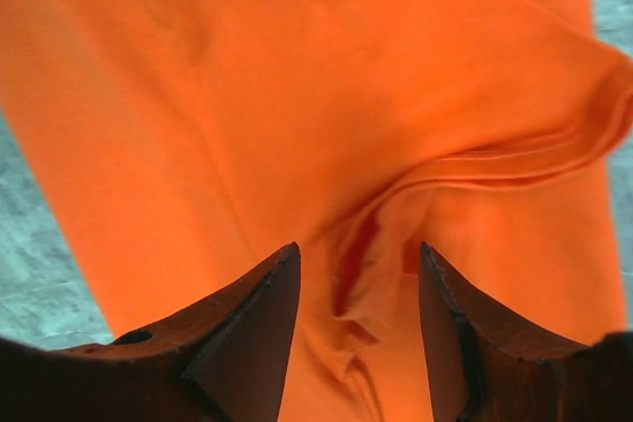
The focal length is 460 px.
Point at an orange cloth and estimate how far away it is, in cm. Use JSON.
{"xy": [221, 92], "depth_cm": 16.9}
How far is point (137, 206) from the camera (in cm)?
18.4
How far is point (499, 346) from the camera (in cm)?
6.9
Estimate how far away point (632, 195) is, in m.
0.20
